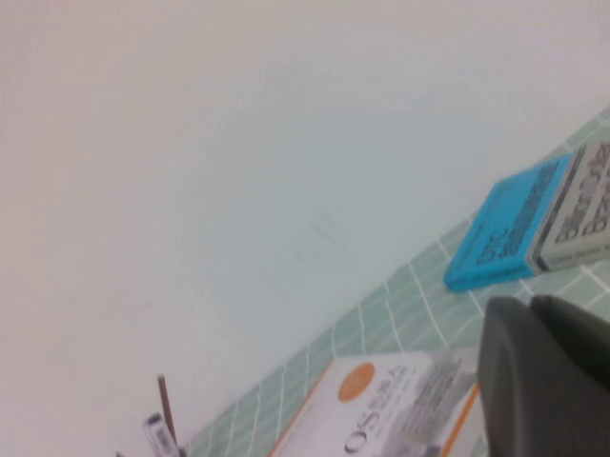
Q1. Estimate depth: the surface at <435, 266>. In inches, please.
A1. 28.2

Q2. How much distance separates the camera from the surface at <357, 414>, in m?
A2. 0.557

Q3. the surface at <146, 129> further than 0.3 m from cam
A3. Yes

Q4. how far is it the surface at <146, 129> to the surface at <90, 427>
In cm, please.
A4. 47.7

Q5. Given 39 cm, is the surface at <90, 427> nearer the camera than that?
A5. No

